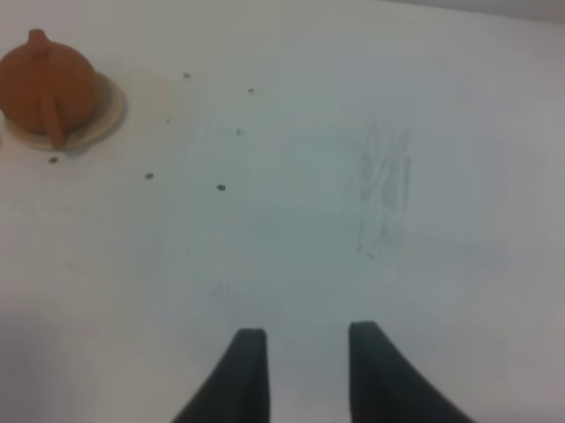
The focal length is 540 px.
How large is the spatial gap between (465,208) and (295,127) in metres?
0.171

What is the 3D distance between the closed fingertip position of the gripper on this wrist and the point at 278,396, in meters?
0.256

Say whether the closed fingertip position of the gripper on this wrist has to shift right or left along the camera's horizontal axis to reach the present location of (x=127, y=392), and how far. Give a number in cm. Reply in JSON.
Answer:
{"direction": "left", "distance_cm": 10.5}

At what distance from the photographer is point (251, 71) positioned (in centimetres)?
55.3

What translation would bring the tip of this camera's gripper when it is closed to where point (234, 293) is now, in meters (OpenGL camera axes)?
(-0.040, -0.031, -0.281)

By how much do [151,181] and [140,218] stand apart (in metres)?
0.039

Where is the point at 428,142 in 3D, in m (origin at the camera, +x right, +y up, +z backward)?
(0.136, 0.066, -0.506)

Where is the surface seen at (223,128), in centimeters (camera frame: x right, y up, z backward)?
(-5.6, 7.9, -50.3)

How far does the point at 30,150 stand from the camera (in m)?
0.476

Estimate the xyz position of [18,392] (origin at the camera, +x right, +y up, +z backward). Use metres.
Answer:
(-0.172, -0.117, -0.351)

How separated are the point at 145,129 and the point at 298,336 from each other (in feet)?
0.800

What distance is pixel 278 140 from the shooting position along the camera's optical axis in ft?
1.635

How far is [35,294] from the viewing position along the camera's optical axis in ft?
1.290

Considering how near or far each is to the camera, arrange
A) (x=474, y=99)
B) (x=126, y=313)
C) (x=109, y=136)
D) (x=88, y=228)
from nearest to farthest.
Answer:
(x=126, y=313), (x=88, y=228), (x=109, y=136), (x=474, y=99)

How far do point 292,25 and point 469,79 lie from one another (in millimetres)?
200

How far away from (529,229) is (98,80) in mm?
417

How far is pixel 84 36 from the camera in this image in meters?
0.575

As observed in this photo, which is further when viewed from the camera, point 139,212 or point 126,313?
point 139,212

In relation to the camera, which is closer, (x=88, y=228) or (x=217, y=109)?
(x=88, y=228)

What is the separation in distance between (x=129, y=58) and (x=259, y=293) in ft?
0.991

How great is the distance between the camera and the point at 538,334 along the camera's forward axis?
39.4 centimetres

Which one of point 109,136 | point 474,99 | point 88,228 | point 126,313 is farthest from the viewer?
point 474,99

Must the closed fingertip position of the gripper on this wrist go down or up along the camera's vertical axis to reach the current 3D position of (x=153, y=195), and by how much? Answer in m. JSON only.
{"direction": "up", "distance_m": 0.044}

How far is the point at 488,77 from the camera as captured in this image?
569 mm

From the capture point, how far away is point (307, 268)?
418 millimetres

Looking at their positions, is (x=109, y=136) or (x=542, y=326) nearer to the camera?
(x=542, y=326)

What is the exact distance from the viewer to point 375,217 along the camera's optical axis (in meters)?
0.451
